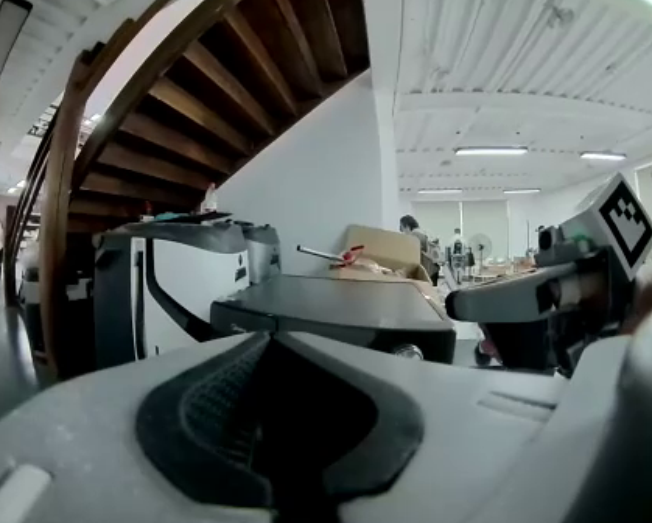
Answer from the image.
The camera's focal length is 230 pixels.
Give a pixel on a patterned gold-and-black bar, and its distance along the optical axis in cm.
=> Patterned gold-and-black bar not found
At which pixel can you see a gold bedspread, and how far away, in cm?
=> Not visible
